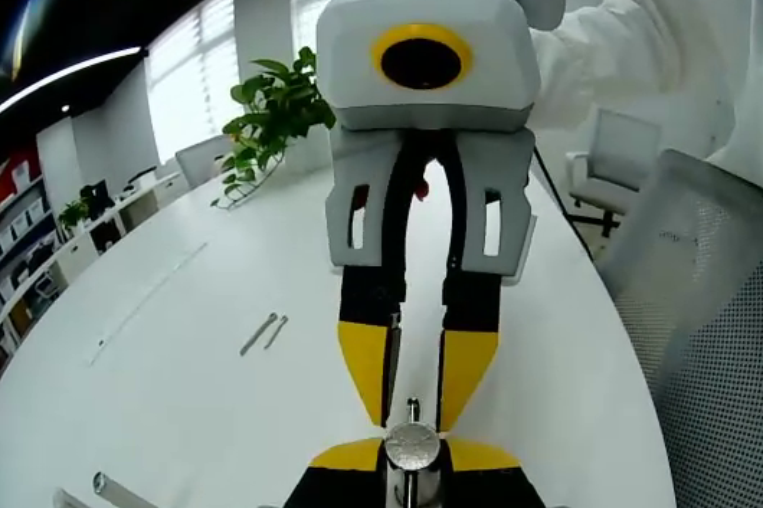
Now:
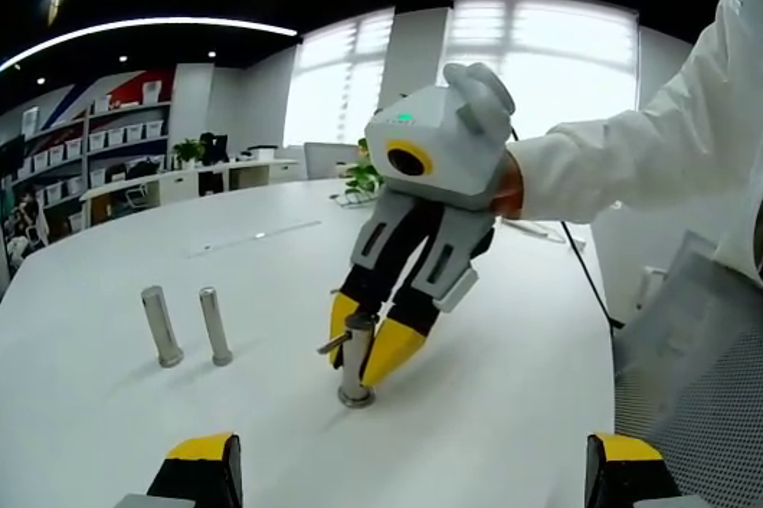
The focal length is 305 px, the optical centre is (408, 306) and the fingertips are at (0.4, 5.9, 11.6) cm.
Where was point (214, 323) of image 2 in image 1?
[126, 499]
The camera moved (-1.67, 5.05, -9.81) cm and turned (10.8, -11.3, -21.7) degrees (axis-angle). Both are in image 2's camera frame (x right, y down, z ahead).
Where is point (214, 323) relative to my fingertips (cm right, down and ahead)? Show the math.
Same point in image 1: (126, 499)
Lens distortion: too large to triangulate
Estimated depth ≈ 19.6 cm
Right of the camera ≈ -14.6 cm
Down from the camera ≈ 1.3 cm
From the fingertips = (right, down, depth) - fingertips = (-14.6, 1.3, 19.6) - (0.4, 5.9, 11.6) = (-15.0, -4.6, 8.0) cm
Would closing now pinch that exact spot? no
